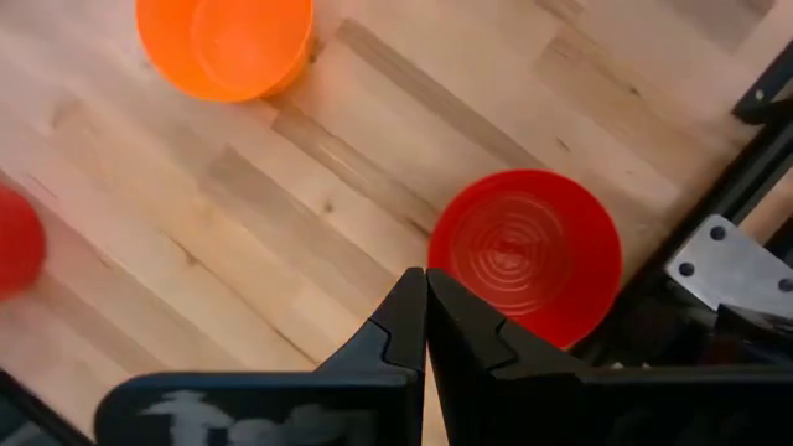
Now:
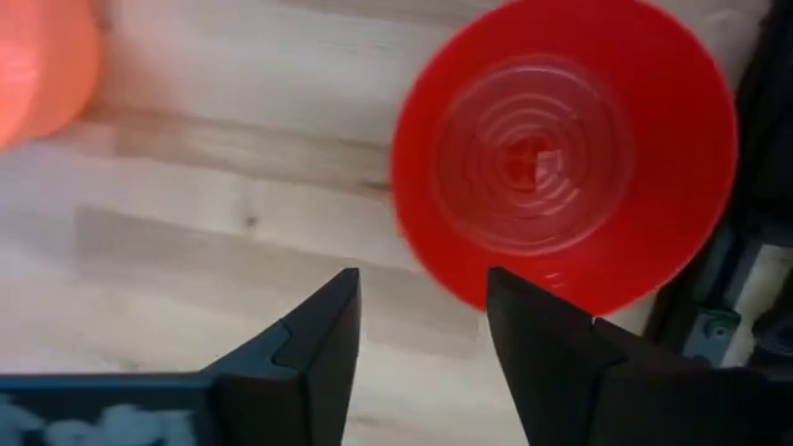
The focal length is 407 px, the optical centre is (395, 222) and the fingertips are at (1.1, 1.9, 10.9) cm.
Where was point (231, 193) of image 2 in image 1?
[325, 185]
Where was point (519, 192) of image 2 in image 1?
[497, 270]
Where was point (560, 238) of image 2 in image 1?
[509, 308]
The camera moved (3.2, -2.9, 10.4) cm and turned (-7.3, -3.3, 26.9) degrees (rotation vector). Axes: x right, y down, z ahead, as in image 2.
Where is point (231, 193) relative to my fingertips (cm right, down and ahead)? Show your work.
Same point in image 1: (325, 185)
Lens distortion: small
With the camera's turn undone = (325, 185) rotated by (7.3, 3.3, -26.9) degrees = (326, 165)
Disparity in x = 326 - 231 = 95 px
Pixels from centre = 326 - 395 = -69 px
Depth = (focal length · move right - pixels from centre · move ahead) / disparity = (407 · 3.2 - (-69) · 10.4) / 95 = (1302.4 - (-717.6)) / 95 = 2020 / 95 = 21.3 cm
Right of the camera = (x - centre x) · depth / focal length = (231 - 395) · 21.3 / 407 = -8.6 cm
Down from the camera = (y - centre y) · depth / focal length = (193 - 222) · 21.3 / 407 = -1.5 cm
Offset = (right, down, depth) - fingertips = (-8.6, -1.5, 21.3) - (1.1, 1.9, 10.9) = (-9.7, -3.4, 10.4) cm
Between the fingers? no
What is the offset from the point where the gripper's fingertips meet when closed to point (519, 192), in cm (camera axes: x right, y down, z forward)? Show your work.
Same point in image 1: (497, 270)
Lens distortion: small
With the camera's turn undone = (497, 270) rotated by (7.3, 3.3, -26.9) degrees = (520, 163)
Disparity in y = 163 - 192 = -29 px
Pixels from centre = 163 - 222 = -59 px
Depth = (focal length · move down - pixels from centre · move ahead) / disparity = (407 · (-2.9) - (-59) · 10.4) / (-29) = (-1180.3 - (-613.6)) / (-29) = -566.7 / (-29) = 19.5 cm
Right of the camera = (x - centre x) · depth / focal length = (519 - 395) · 19.5 / 407 = 5.9 cm
Down from the camera = (y - centre y) · depth / focal length = (192 - 222) · 19.5 / 407 = -1.4 cm
Offset = (right, down, depth) - fingertips = (5.9, -1.4, 19.5) - (1.1, 1.9, 10.9) = (4.8, -3.3, 8.6) cm
Between the fingers? no
